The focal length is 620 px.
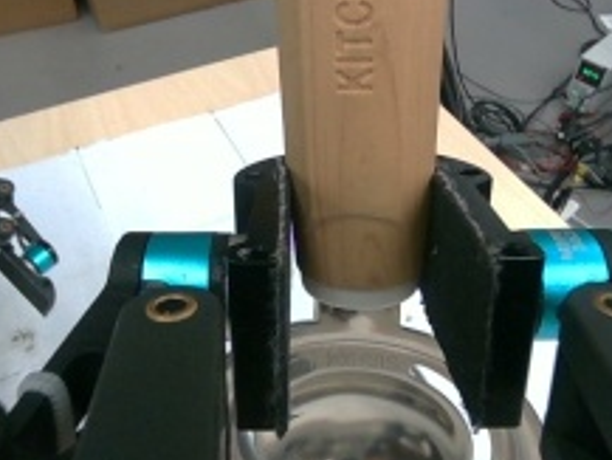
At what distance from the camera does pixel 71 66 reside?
5.629 feet

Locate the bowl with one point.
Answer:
[373,441]

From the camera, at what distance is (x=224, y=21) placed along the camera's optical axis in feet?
6.23

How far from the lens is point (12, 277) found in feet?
1.02

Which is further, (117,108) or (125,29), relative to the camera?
(125,29)

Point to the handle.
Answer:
[359, 60]

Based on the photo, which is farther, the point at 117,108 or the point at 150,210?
the point at 117,108

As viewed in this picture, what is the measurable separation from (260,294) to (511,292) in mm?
29

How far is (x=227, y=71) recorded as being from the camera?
25.32 inches

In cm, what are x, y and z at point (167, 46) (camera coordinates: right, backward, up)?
(-41.5, -179.6, 55.1)

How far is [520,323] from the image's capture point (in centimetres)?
7.3

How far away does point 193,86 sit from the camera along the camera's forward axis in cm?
62.7

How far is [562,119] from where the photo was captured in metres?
1.58

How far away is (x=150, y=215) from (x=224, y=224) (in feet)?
0.20

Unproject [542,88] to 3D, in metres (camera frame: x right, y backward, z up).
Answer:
(0.669, -1.721, 0.400)

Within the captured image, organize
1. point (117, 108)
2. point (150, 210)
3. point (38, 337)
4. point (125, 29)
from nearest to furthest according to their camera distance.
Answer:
point (38, 337)
point (150, 210)
point (117, 108)
point (125, 29)

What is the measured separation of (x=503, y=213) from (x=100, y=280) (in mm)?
330

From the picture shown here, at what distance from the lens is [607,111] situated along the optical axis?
1.57 metres

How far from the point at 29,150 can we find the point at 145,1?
1.44 m
